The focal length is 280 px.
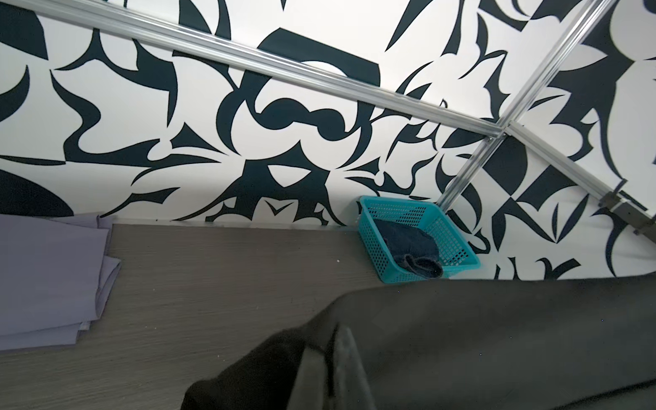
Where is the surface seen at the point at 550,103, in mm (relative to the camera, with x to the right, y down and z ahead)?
(601, -258, 758)

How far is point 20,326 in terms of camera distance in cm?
41.6

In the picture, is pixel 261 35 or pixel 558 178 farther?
pixel 558 178

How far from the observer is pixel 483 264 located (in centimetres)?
91.8

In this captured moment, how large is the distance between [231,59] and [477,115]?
0.684 metres

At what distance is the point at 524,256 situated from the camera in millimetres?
815

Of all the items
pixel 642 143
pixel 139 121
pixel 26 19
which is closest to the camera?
pixel 26 19

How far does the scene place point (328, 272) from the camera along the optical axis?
76.7cm

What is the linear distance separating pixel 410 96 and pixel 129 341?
75.4 cm

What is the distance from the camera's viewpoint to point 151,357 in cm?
48.6

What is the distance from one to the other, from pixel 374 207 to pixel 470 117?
37.4cm

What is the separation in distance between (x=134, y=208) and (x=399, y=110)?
2.198 ft

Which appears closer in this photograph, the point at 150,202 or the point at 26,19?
the point at 26,19

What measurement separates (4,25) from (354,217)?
83.6cm

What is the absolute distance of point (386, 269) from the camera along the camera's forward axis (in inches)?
30.48

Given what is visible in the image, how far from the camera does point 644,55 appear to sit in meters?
0.601

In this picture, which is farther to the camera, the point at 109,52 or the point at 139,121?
the point at 139,121

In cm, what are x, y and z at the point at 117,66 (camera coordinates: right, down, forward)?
(-35.8, -22.1, 46.2)

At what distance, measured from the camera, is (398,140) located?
793mm

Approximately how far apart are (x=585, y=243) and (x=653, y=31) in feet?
1.478

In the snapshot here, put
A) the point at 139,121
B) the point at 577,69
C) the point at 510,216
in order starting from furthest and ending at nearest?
the point at 510,216
the point at 577,69
the point at 139,121

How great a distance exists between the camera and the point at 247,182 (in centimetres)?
71.3

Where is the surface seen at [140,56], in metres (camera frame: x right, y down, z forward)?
(-0.321, -0.238, 0.464)
